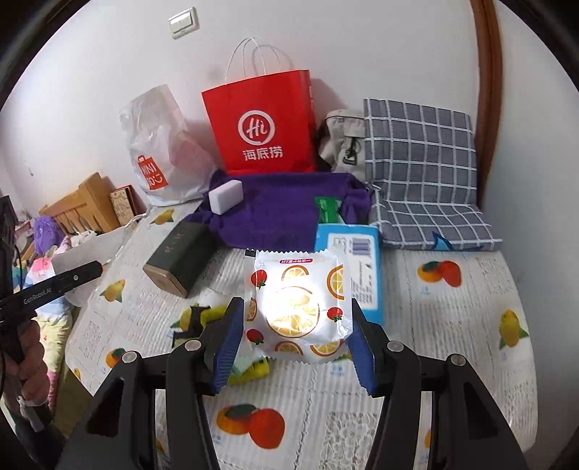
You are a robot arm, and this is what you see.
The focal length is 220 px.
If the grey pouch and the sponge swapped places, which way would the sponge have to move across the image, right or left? Right
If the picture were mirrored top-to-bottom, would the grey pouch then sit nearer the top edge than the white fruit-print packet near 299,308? No
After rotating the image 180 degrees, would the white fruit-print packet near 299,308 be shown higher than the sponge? Yes
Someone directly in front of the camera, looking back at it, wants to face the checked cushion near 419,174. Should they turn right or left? Left
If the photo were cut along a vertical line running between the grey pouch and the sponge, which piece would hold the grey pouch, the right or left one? Right
